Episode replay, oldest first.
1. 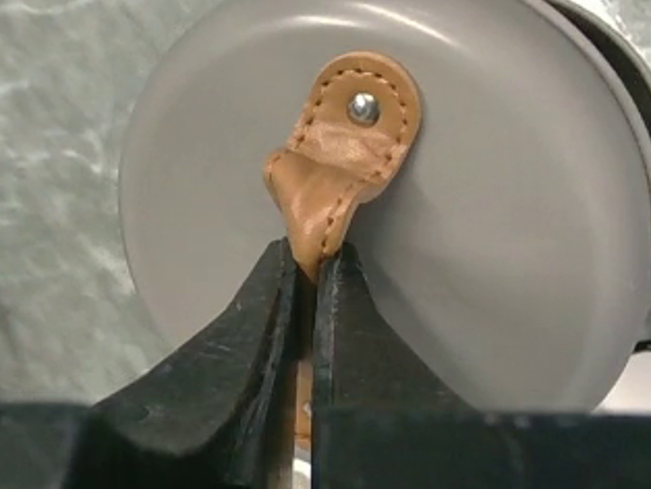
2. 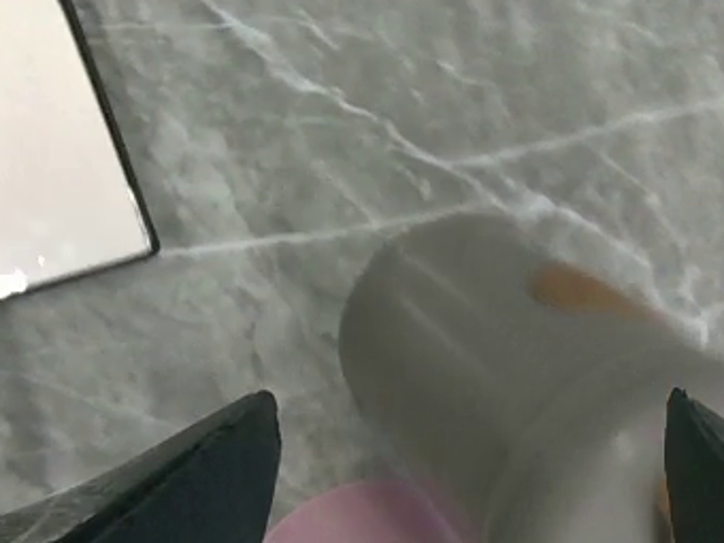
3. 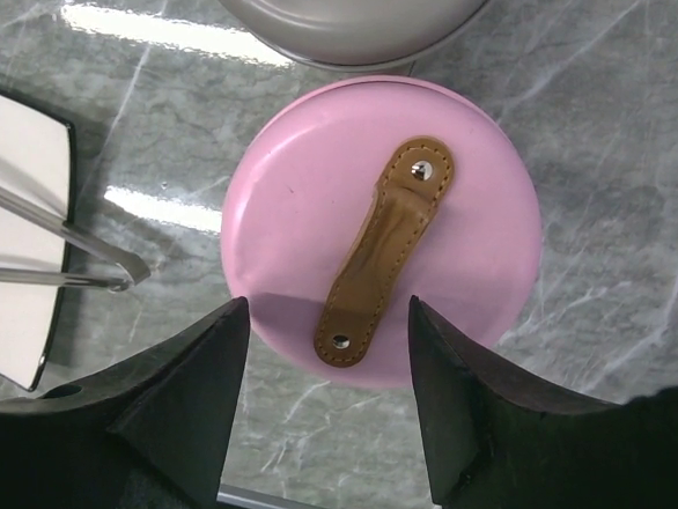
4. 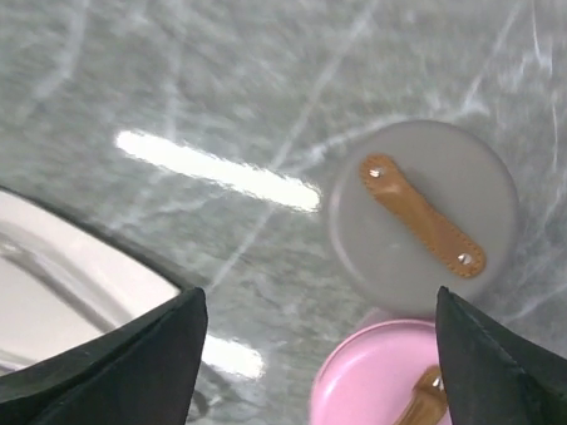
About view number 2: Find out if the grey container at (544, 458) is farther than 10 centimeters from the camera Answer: yes
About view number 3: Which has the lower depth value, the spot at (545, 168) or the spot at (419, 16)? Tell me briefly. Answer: Looks like the spot at (419, 16).
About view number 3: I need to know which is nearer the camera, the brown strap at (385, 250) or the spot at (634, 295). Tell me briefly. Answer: The nearer one is the brown strap at (385, 250).
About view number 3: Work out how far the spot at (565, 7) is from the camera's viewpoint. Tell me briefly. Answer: Approximately 25.8 centimeters.
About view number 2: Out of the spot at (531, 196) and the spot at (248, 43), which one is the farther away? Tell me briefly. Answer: Farther: the spot at (531, 196)
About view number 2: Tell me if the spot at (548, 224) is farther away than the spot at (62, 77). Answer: yes
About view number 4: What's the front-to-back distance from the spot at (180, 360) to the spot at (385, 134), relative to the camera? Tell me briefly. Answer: 13.9 centimeters farther.
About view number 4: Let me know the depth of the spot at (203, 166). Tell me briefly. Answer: Its depth is about 46.7 centimeters.
